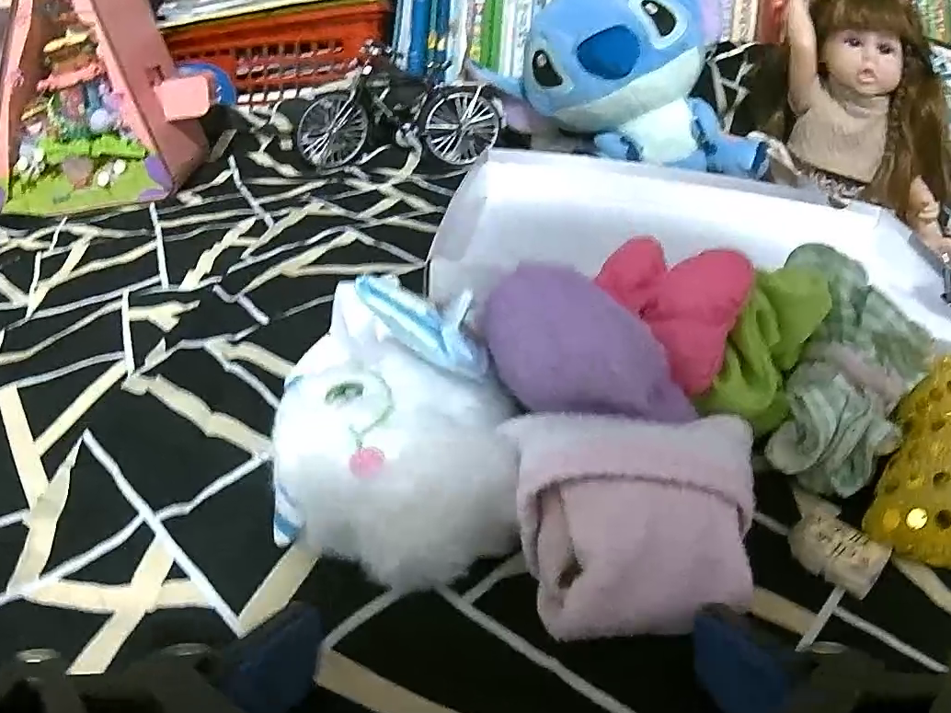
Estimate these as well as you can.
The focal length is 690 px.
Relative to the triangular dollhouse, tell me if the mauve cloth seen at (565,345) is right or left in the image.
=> right
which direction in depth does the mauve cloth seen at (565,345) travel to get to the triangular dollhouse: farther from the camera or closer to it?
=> farther
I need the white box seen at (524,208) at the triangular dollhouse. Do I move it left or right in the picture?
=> left
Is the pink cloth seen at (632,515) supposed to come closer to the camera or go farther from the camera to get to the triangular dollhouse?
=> farther
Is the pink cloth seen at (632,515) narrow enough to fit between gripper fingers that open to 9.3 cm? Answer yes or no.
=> Yes
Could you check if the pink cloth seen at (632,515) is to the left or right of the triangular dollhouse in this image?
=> right
